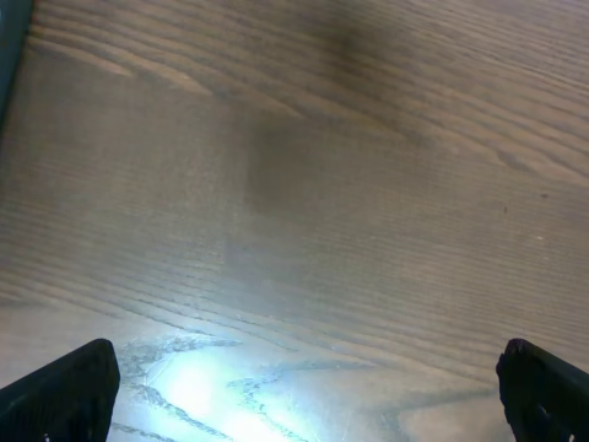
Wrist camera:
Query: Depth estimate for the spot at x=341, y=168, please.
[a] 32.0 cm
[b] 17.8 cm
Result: a
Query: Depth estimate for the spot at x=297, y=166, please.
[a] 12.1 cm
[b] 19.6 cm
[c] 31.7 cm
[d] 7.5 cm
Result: c
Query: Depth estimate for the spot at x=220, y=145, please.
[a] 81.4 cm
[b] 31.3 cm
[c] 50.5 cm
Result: b
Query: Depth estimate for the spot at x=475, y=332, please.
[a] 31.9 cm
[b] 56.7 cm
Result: a
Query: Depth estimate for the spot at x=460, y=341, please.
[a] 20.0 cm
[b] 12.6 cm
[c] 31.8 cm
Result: c
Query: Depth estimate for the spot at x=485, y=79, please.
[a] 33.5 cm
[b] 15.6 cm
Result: a
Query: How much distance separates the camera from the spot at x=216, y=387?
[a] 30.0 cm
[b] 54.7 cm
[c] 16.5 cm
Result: a
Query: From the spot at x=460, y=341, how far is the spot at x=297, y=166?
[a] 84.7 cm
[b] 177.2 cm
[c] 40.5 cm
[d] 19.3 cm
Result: d
